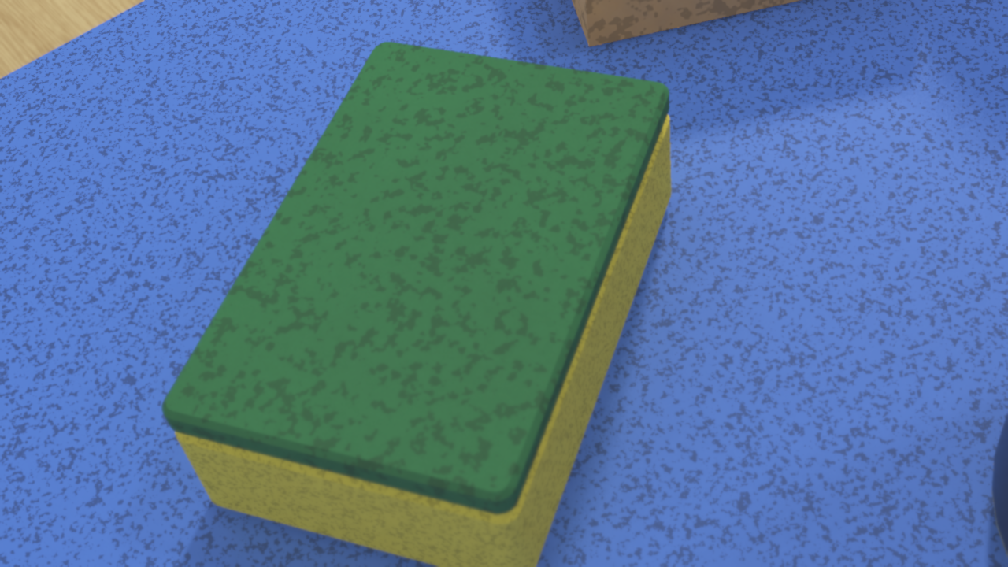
Depth to the sponge at pixel column 433, row 308, please. Measure in cm. -> 22.2
Along the viewing direction, how far away is the spot at column 445, row 198? Measure in cm. -> 23.7
The spot at column 520, row 94 — depth? Measure in cm. -> 25.3
Is the spot at column 453, row 342 in front of the spot at column 657, row 307, as seen from the camera? Write 1 for yes and 0 for no. -> 1
Give an estimate of the distance between the spot at column 19, row 244 and the sponge at pixel column 433, row 308. Measure in cm. -> 11.3
the depth at the spot at column 349, row 69? Measure in cm. -> 31.0
